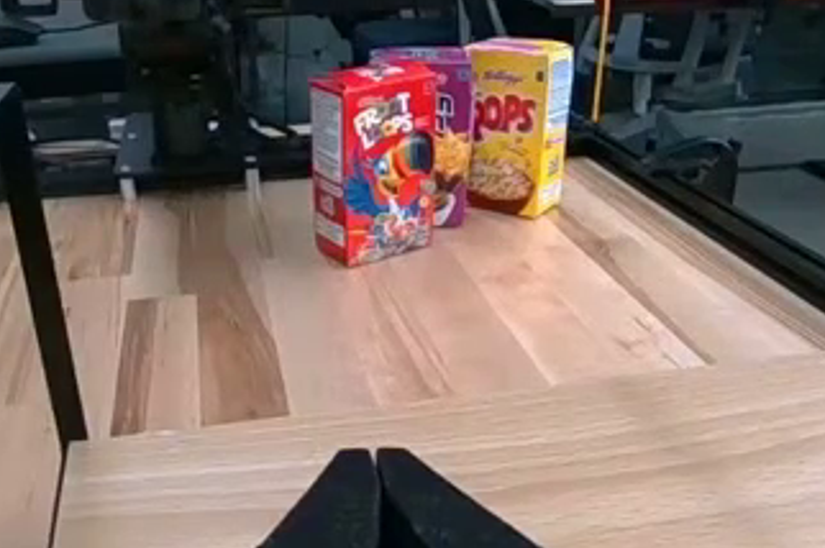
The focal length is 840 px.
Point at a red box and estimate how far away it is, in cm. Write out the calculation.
Location: (375, 160)
Edge pixels: (374, 65), (374, 259)
Apparent size = 259 - 65 = 194 px
Physical size ~ 12.9 cm
Distance = focal length * physical size / apparent size = 840 * 12.9 / 194 = 55.9 cm
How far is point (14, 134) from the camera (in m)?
0.26
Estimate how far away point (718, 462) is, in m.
0.30
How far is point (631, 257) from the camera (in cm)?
56.7
